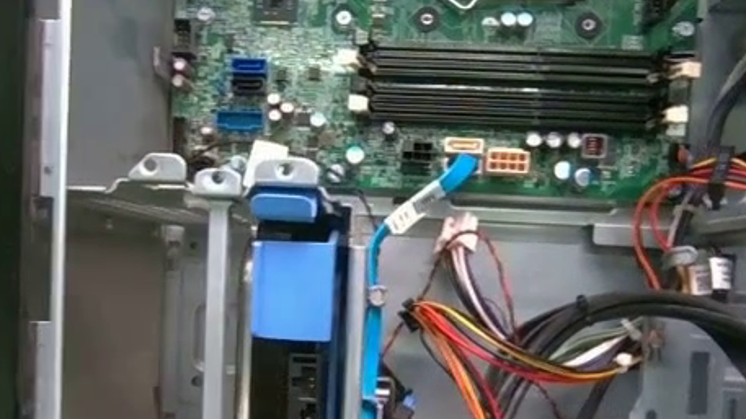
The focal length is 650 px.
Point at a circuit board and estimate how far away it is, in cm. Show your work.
Location: (306, 0)
Edge pixels: (177, 35), (690, 54)
Span in pixels = √((690 - 177)² + (54 - 35)²) = 513 px
Real span ≈ 23.7 cm
Depth = focal length × real span / span in pixels = 650 × 23.7 / 513 = 30.0 cm
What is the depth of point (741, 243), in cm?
25.9
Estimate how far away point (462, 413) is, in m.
0.328
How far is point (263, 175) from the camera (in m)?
0.171
